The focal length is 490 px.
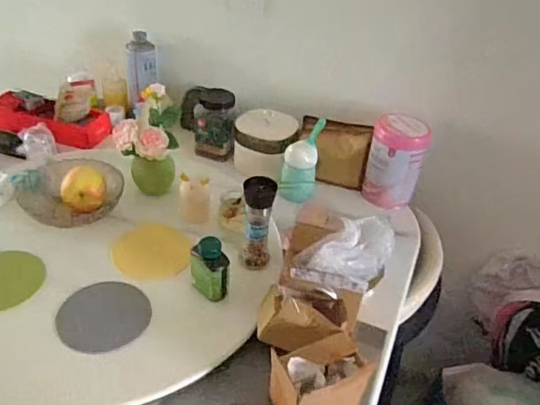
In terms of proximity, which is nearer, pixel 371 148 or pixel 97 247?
pixel 97 247

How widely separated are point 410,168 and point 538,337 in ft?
1.76

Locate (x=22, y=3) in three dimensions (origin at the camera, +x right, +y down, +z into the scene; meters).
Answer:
(-0.740, -0.594, 1.480)

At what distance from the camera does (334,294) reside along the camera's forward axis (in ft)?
2.69

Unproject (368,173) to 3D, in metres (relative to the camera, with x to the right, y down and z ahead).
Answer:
(0.241, -0.071, 1.208)

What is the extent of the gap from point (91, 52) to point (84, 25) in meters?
0.08

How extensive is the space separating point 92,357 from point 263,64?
3.048 ft

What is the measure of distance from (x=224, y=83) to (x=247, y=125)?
0.22m

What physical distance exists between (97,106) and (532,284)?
131.4cm

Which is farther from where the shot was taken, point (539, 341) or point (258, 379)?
point (539, 341)

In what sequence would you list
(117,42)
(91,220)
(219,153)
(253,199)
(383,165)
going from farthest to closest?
(117,42) > (219,153) > (383,165) > (91,220) > (253,199)

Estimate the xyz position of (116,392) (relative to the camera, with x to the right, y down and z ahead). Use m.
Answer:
(-0.239, 0.296, 0.750)

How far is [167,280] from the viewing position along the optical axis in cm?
92.8

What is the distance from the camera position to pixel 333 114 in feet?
5.06

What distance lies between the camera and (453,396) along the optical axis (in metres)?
1.19

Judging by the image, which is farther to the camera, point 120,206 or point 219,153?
point 219,153

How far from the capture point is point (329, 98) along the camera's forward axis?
1508mm

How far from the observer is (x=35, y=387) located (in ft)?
2.38

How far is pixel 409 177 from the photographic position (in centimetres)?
117.1

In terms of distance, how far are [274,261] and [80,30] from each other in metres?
0.96

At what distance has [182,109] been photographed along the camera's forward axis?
4.663ft

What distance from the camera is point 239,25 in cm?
134.6

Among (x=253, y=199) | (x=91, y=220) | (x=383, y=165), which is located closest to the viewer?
(x=253, y=199)
